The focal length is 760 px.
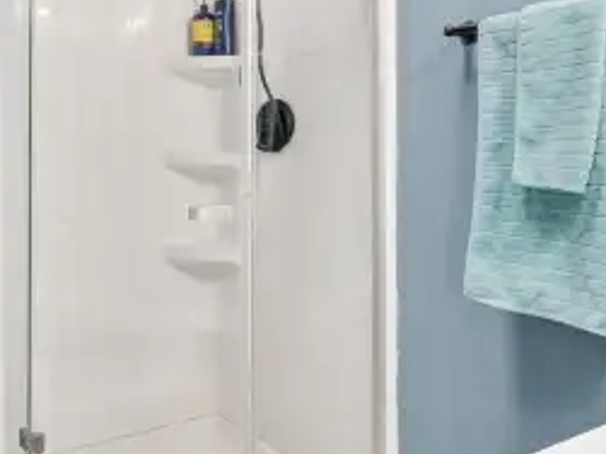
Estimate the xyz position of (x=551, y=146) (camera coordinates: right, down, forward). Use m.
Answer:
(0.47, -0.16, 1.54)

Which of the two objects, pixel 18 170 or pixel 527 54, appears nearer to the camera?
pixel 527 54

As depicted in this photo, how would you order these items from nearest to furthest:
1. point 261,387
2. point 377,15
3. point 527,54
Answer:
point 527,54 < point 377,15 < point 261,387

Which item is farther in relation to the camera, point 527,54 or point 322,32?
point 322,32

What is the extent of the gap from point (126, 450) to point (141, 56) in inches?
52.2

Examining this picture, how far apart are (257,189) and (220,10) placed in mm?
622

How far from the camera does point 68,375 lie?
8.28 ft

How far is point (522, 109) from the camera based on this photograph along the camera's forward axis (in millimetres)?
1588

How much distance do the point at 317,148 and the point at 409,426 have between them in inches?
32.4

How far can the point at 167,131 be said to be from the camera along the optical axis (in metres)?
2.52

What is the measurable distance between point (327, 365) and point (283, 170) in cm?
61

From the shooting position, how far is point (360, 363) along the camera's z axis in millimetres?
2266

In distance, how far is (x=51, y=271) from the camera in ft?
8.02

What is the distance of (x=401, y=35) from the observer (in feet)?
6.68

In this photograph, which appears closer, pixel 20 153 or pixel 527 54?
pixel 527 54

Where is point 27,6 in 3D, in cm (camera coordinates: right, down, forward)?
(-84, -67, 216)

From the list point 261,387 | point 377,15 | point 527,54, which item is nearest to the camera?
point 527,54

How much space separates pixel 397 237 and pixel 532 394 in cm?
51

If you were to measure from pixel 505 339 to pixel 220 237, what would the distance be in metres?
0.85

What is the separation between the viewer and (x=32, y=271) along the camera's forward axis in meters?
2.24

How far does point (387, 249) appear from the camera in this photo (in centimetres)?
214

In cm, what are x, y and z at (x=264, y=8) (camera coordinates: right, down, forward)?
(-12, -66, 222)

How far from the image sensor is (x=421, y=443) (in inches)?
84.1
